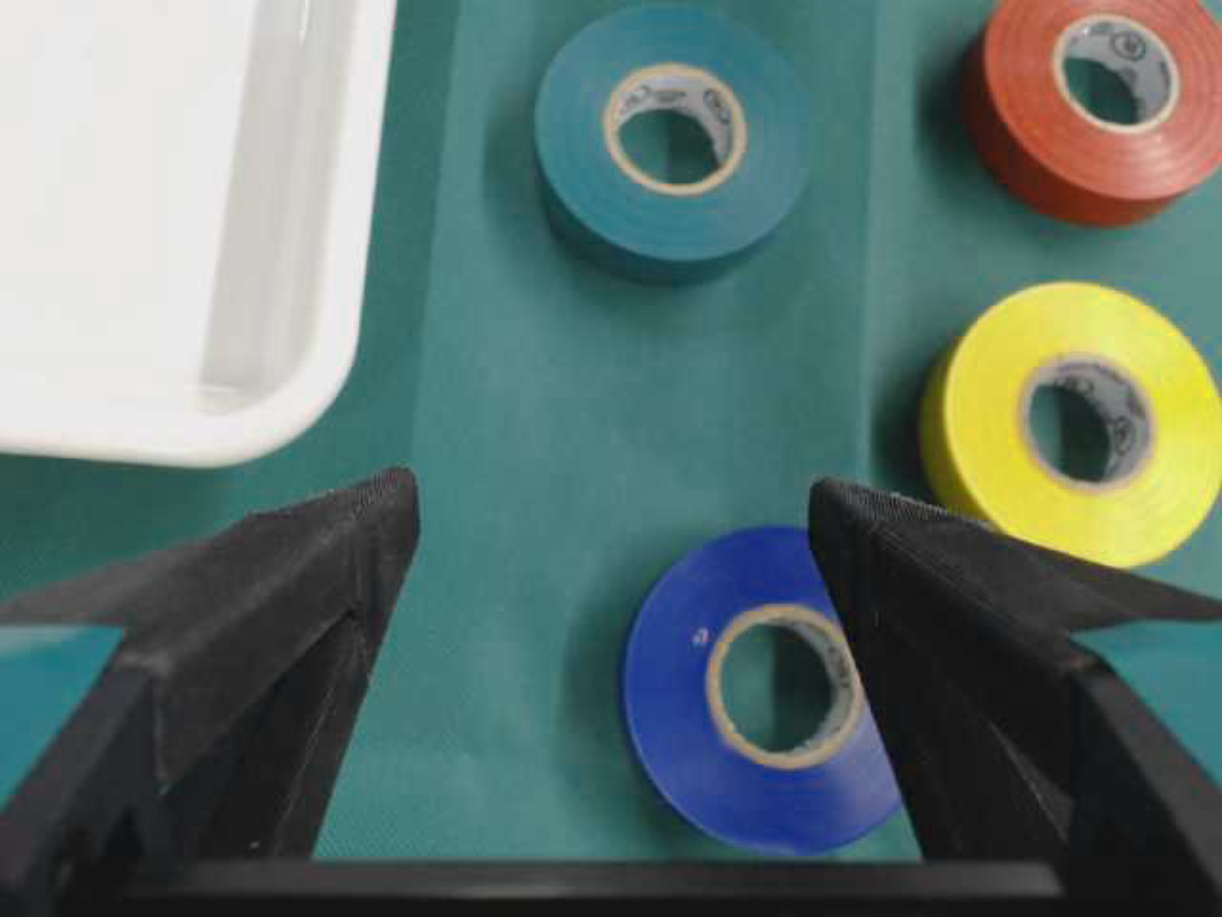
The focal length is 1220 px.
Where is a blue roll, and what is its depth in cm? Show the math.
Location: (646, 58)
Edges: (537, 144), (810, 144)
Apparent size = 810 − 537 = 273 px
True size ≈ 7.1 cm
Depth = focal length × true size ÷ apparent size = 1220 × 7.1 ÷ 273 = 31.7 cm
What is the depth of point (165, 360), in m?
0.30
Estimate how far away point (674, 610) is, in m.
0.28
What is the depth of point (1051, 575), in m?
0.11
